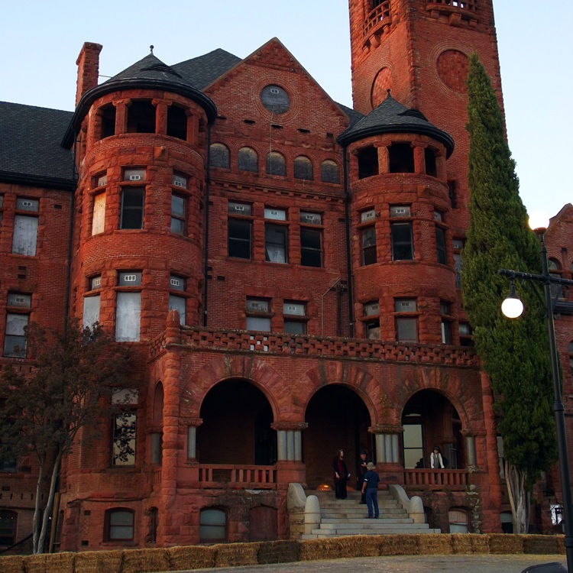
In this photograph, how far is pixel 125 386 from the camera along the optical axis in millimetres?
29203

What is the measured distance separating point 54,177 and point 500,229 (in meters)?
18.1

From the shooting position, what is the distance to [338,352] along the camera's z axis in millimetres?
28609

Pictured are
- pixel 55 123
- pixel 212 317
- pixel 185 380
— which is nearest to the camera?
pixel 185 380

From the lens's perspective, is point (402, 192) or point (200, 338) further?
point (402, 192)

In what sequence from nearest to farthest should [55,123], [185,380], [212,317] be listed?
[185,380] < [212,317] < [55,123]

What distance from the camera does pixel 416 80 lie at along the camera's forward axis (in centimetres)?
4041

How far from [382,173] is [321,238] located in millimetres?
3828

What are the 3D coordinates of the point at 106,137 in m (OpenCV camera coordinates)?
(-7.25, -6.02, 33.59)

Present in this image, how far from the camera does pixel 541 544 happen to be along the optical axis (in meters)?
22.6

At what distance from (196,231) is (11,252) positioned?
7.55m

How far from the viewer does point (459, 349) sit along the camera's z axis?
30562 millimetres

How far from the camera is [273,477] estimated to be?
26922mm

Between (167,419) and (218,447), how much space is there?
6.28m

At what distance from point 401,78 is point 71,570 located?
1200 inches

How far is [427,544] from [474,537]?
1.25 m

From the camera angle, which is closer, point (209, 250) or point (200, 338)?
point (200, 338)

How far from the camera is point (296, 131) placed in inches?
1454

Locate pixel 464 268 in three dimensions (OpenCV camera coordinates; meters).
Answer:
(6.79, -0.69, 31.88)

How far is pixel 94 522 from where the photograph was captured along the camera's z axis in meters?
28.0

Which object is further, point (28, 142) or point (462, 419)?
point (28, 142)

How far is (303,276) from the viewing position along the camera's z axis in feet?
114

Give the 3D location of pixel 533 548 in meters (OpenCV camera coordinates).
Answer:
(6.65, 7.06, 22.44)
